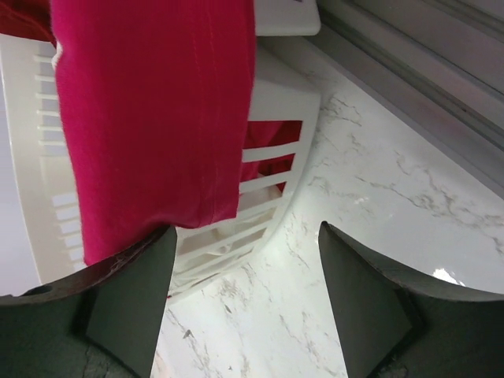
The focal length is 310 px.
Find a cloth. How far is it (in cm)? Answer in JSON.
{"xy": [154, 75], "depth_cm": 10.6}
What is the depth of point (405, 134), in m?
0.178
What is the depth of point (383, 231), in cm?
19.7
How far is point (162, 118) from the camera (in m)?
0.114
